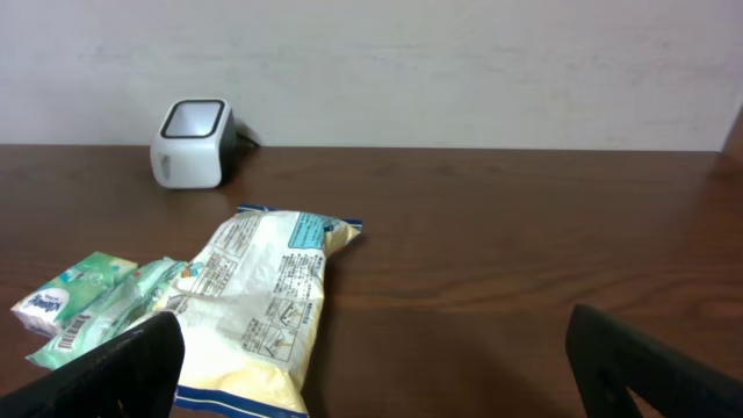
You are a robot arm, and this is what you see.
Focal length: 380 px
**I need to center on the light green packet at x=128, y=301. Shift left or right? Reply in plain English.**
In this image, the light green packet at x=128, y=301 sits on the gripper's left.

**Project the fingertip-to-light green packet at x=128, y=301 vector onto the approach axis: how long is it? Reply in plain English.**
The remaining forward travel before the fingers are even with the light green packet at x=128, y=301 is 5.9 inches.

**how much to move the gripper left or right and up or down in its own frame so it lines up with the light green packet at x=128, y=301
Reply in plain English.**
To center the light green packet at x=128, y=301 on the tool axis, the gripper moves 7.0 inches left and 4.2 inches down.

